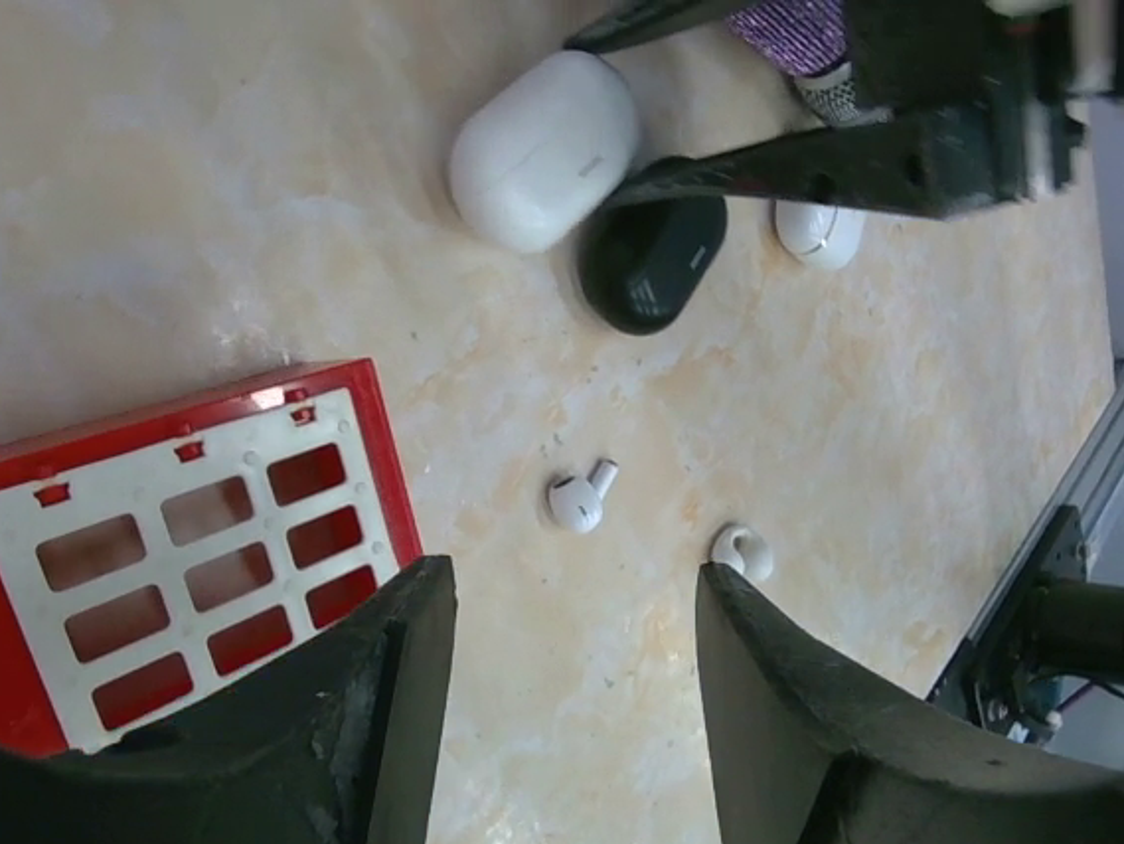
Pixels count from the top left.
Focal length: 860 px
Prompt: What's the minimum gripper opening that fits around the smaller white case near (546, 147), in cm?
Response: ~3.8cm.

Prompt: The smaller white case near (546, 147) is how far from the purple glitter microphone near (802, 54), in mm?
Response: ~139mm.

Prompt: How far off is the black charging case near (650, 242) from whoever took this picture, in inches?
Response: ~10.5in.

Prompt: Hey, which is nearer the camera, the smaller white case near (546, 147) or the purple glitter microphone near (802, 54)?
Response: The smaller white case.

